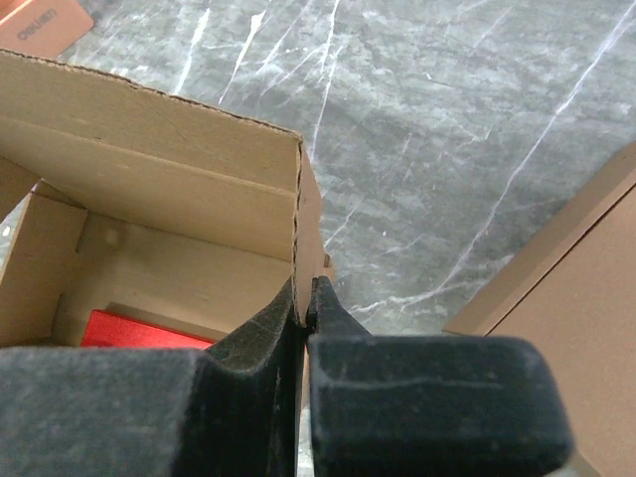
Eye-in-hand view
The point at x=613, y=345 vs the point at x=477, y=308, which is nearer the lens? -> Going with the point at x=613, y=345.
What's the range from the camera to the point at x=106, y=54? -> I'd estimate 11.7 in.
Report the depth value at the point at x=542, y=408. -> 1.2 in or so.
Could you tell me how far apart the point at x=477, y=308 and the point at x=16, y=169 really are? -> It's about 10.1 in.
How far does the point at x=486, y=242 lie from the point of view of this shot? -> That's 10.3 in.
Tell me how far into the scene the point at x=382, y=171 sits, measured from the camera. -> It's roughly 10.8 in from the lens.
